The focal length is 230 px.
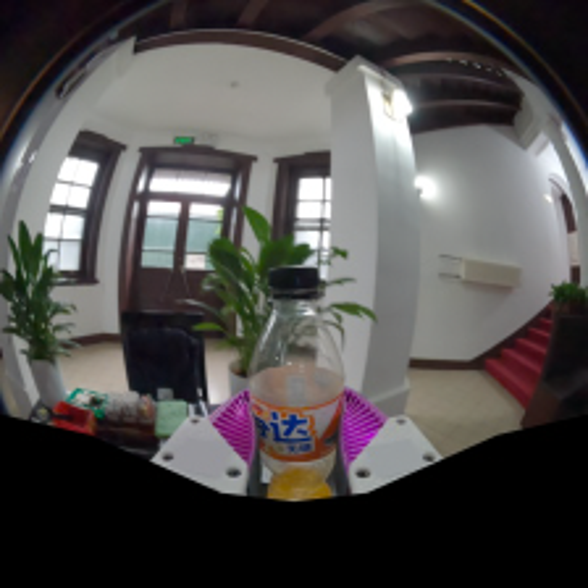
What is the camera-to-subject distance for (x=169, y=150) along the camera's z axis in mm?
2582

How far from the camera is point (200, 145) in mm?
2788

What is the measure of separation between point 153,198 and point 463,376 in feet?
17.463

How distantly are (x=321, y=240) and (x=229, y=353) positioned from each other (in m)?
2.169

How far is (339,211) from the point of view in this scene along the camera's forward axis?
131.2 centimetres

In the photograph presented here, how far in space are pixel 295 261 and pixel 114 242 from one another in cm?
340.0

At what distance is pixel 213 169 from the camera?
335.7 centimetres

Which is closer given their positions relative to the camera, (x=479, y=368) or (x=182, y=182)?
(x=479, y=368)

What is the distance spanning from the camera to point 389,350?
1.201m

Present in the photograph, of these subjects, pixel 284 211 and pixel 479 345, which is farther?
pixel 284 211

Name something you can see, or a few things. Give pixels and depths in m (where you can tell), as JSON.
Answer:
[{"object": "dark chair", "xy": [164, 355], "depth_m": 0.848}, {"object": "white pillar", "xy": [368, 211], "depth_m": 1.125}, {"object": "clear plastic bottle", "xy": [297, 381]}, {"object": "large green plant", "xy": [250, 276], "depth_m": 0.577}]

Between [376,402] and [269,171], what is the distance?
137.95 inches

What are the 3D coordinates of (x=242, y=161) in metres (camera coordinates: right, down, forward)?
(-0.833, -2.075, 3.133)

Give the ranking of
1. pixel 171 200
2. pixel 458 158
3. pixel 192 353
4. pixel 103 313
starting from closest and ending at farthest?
pixel 192 353 < pixel 458 158 < pixel 103 313 < pixel 171 200

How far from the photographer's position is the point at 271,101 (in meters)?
2.075

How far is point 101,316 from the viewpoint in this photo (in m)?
2.549

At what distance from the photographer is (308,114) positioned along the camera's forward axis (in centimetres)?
234.2

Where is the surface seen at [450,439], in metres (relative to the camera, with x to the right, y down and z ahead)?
(1.154, 1.097, 1.114)
